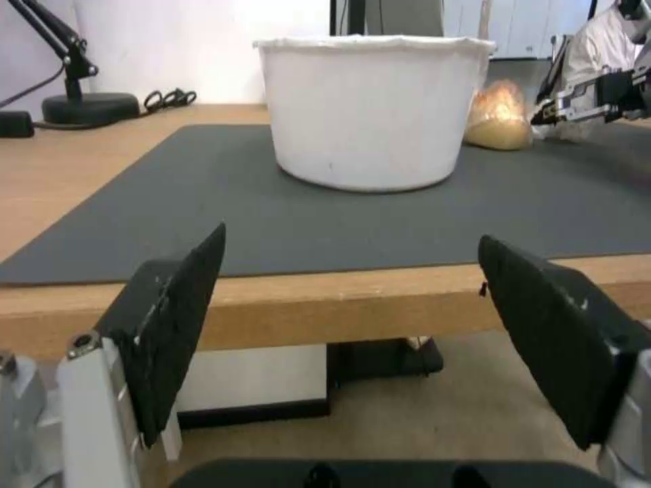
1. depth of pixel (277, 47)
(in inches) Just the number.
10.4
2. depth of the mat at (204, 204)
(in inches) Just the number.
10.8
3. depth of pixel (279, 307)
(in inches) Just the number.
7.1
